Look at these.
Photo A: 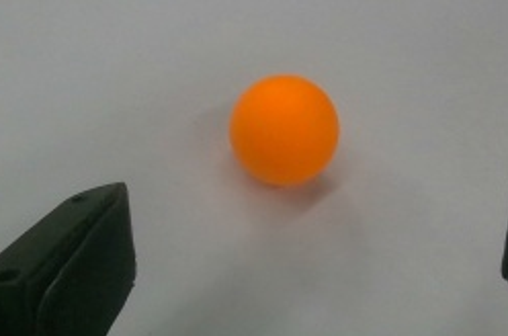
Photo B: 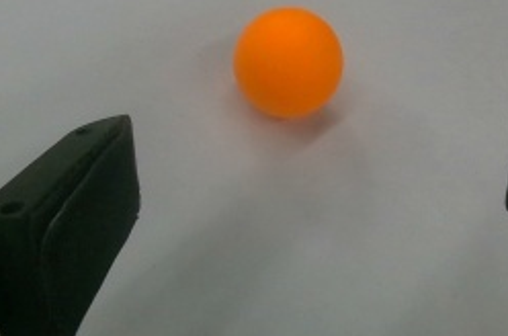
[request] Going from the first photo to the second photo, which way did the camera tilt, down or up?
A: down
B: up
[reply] A
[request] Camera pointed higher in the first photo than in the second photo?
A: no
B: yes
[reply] B
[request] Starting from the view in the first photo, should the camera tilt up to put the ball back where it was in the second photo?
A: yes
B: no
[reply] B
